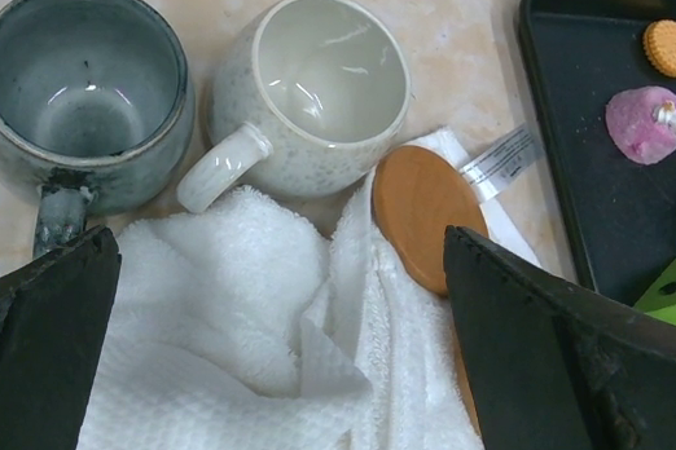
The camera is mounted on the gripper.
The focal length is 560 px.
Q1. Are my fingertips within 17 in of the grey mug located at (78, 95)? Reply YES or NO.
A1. YES.

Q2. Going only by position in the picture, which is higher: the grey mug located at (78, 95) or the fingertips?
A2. The grey mug located at (78, 95).

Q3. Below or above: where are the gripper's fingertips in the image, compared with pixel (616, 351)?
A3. Above.

